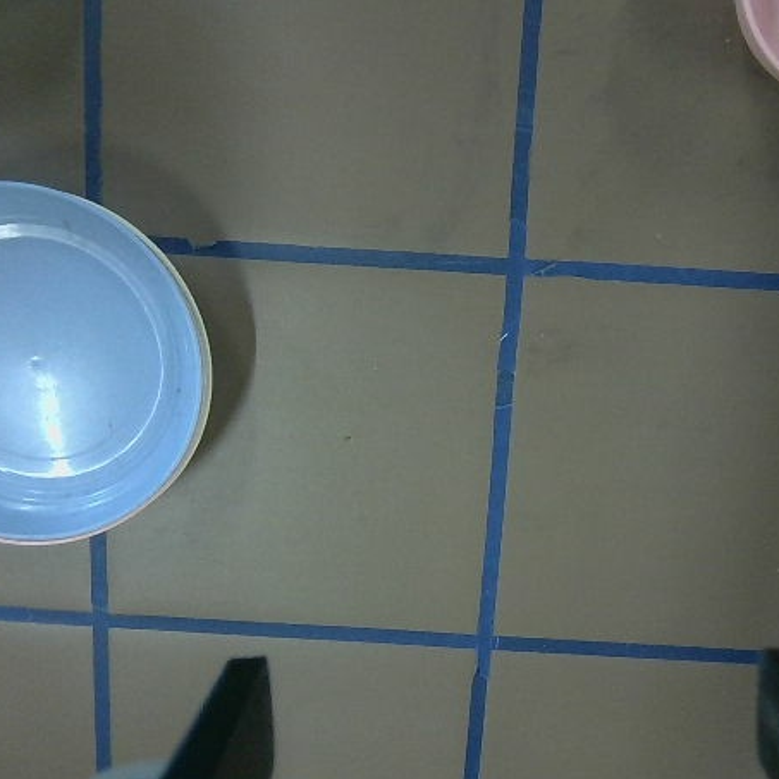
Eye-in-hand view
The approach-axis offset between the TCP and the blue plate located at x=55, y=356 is 0.318 m.
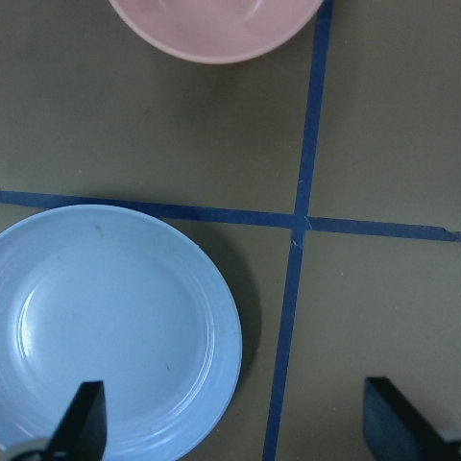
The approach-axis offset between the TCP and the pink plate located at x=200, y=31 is 0.139 m.
